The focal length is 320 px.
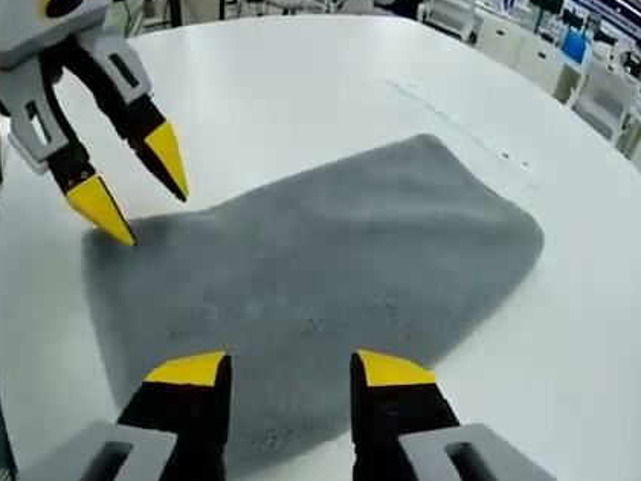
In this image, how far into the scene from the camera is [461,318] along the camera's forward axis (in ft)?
0.736

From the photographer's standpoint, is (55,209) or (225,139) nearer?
(55,209)

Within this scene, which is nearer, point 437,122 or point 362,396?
point 362,396

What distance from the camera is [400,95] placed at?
0.453 metres

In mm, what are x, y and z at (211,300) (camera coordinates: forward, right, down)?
(204, -71, 41)

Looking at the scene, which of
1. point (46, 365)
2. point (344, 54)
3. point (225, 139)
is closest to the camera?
point (46, 365)

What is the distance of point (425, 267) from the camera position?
9.83 inches

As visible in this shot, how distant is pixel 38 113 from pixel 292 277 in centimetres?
19.6

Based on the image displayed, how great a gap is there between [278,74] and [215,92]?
0.111 m

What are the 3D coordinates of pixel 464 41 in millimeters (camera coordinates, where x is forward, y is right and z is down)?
(2171, 1290, -1627)

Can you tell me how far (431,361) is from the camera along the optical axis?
201 mm

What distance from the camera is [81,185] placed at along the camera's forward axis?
0.450 feet

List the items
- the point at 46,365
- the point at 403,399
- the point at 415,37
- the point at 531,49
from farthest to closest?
the point at 531,49 → the point at 415,37 → the point at 46,365 → the point at 403,399

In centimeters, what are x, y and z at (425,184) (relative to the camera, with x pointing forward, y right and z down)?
(31.5, 10.8, -5.6)

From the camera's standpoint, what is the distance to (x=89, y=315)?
6.94 inches

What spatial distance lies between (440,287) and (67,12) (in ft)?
0.990

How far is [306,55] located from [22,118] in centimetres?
50.3

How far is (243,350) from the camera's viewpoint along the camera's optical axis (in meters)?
0.187

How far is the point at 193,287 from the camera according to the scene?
206 millimetres

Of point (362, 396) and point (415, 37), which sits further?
point (415, 37)

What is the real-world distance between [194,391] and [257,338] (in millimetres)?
116

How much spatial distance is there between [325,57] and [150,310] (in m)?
0.515

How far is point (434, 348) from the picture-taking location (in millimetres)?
207
